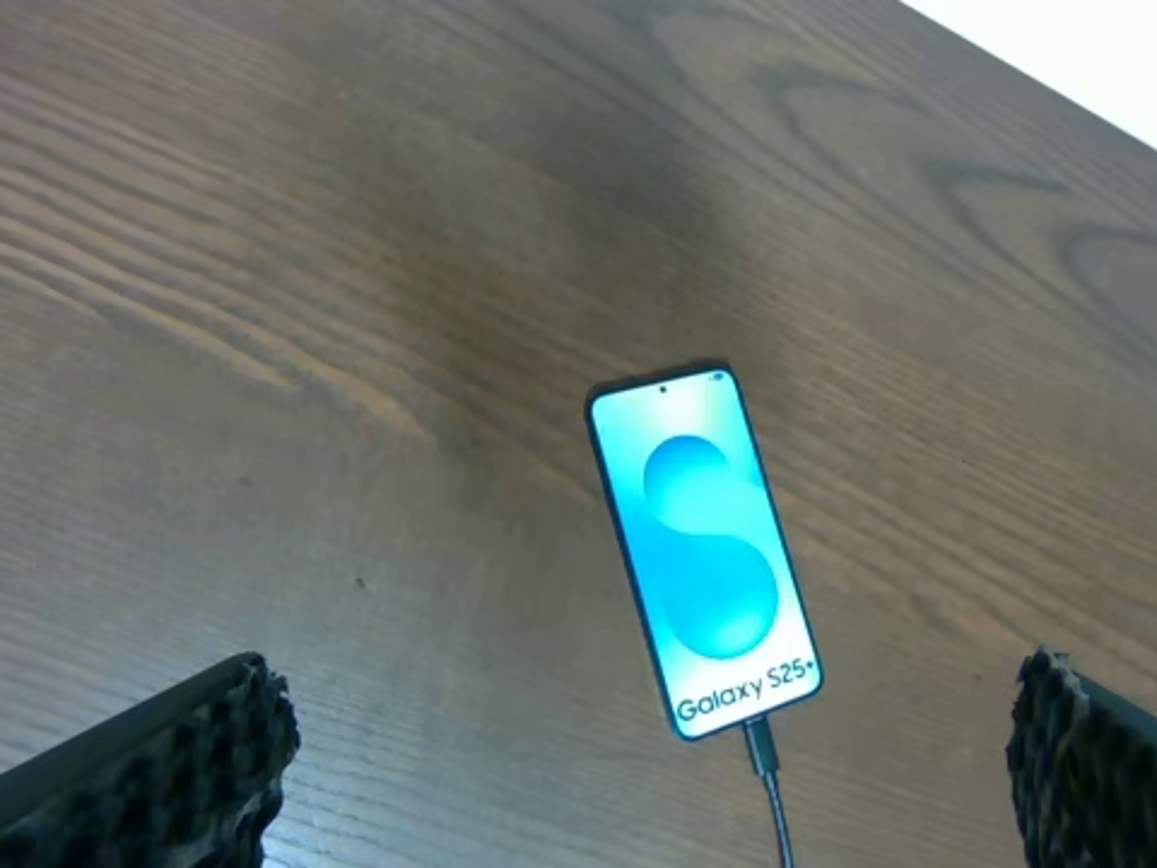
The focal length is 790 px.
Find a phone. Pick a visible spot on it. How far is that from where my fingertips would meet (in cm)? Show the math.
Where the fingertips would meet: at (651, 712), depth ~ 9.5 cm
Phone: at (683, 473), depth ~ 36.0 cm
Forward = object depth - fingertip depth = 36.0 - 9.5 = 26.5 cm
Right of the fingertips ~ 1.2 cm
Down from the fingertips ~ -1.6 cm
Straight-line distance = sqrt(forward**2 + right**2 + down**2) = sqrt(26.5**2 + 1.2**2 + (-1.6)**2) = 26.6 cm
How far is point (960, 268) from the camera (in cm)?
44.1
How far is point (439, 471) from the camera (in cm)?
33.3
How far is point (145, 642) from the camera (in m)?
0.289
